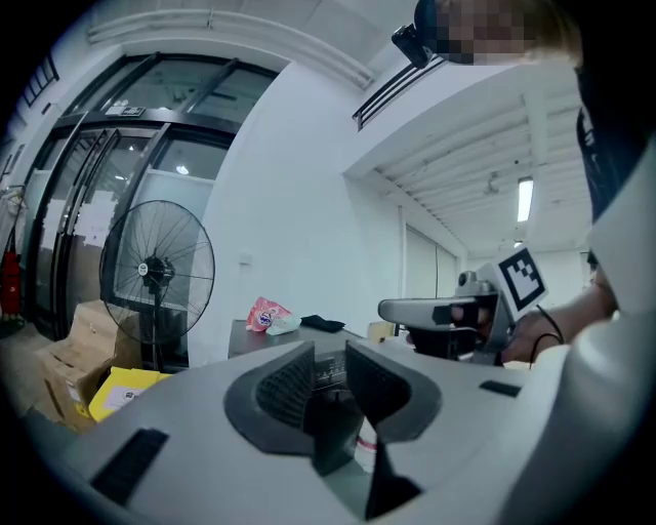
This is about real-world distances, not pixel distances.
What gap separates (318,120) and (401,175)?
1373mm

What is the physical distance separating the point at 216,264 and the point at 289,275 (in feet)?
1.899

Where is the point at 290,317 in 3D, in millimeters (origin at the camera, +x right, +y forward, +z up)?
(-194, 723, -269)

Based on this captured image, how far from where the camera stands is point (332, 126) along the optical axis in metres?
1.687

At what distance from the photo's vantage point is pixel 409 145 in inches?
47.18

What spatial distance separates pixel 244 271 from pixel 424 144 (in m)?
2.246

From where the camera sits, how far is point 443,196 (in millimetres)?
2141

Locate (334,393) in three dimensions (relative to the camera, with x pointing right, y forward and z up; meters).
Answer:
(0.017, 0.472, -0.484)

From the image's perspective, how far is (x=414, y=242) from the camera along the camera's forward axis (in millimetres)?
2771

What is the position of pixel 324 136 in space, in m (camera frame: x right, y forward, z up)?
(-0.071, 1.606, 1.569)

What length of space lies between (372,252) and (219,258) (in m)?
1.603

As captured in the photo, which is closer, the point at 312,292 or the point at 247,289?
the point at 247,289

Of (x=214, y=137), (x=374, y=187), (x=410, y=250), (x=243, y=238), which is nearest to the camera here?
(x=243, y=238)

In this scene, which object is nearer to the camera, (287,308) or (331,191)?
(287,308)

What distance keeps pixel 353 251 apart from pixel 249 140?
156.0 centimetres

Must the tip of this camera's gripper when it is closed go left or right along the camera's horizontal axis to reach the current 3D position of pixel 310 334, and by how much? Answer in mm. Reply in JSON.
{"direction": "left", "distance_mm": 108}

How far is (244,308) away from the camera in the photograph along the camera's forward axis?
106.5 cm

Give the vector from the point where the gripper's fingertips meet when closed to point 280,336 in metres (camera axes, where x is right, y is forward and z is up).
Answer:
(-0.234, 0.534, -0.283)

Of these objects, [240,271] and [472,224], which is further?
[472,224]

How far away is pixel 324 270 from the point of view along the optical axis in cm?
147.2

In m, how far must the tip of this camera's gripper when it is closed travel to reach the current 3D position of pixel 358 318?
1.669

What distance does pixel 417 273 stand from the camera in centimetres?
272.9

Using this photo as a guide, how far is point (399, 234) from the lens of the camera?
2.265 meters

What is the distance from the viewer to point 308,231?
4.630 ft

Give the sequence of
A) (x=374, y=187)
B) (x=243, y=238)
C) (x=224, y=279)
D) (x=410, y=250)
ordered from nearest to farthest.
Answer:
(x=224, y=279), (x=243, y=238), (x=374, y=187), (x=410, y=250)

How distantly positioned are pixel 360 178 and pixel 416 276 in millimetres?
2021

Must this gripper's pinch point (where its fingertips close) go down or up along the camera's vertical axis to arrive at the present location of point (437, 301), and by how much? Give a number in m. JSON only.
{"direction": "up", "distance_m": 0.019}
